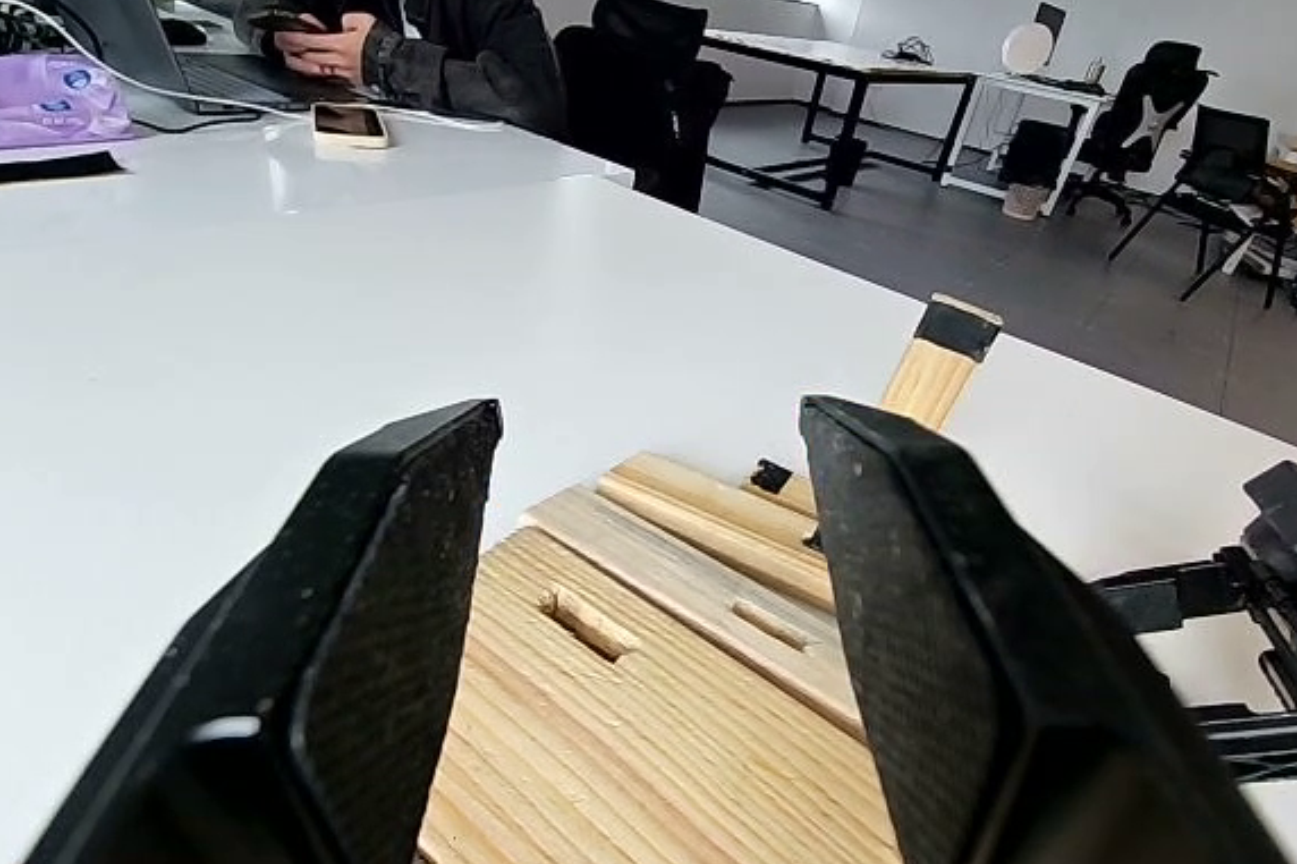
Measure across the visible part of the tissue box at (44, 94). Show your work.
Real size ≈ 7.9 cm
Edge pixels: (41, 55), (48, 146)
Size in pixels = √((48 − 41)² + (146 − 55)²) = 91 px
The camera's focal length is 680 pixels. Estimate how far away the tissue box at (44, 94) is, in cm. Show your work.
Distance = focal length × real size ÷ size in pixels = 680 × 7.9 ÷ 91 = 59.0 cm
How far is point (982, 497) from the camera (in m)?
0.07
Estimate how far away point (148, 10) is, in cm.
74.1
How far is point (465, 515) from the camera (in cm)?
8.7
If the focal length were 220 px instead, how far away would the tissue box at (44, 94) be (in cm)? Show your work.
Distance = focal length × real size ÷ size in pixels = 220 × 7.9 ÷ 91 = 19.1 cm
